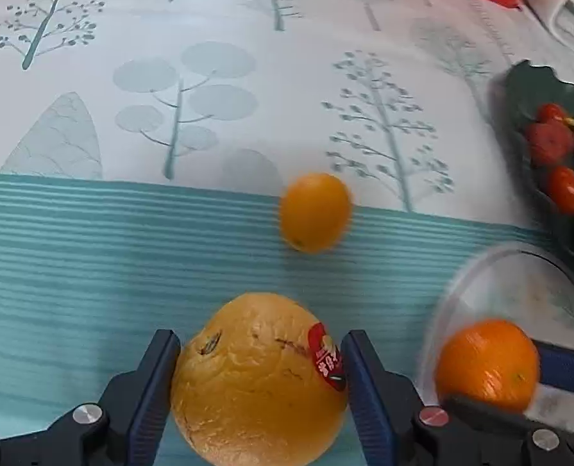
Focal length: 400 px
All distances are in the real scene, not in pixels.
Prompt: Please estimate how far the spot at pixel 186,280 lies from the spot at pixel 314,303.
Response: 58 mm

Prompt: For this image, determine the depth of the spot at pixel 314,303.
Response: 175 mm

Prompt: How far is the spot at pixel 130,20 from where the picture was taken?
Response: 218 mm

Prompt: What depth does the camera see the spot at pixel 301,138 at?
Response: 211 mm

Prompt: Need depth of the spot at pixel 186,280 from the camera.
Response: 163 mm

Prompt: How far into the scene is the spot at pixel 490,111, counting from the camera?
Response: 280 mm

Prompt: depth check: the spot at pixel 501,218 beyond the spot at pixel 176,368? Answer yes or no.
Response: yes

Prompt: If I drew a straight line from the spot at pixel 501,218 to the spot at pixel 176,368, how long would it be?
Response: 222 mm

